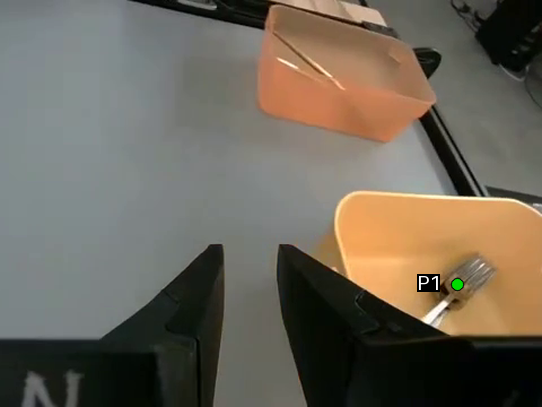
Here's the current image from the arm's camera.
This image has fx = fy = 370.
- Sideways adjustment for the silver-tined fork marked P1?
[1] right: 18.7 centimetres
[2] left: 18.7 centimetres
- 1
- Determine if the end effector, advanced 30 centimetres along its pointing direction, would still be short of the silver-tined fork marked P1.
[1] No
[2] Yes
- 1
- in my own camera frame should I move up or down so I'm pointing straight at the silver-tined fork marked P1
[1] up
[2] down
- 2
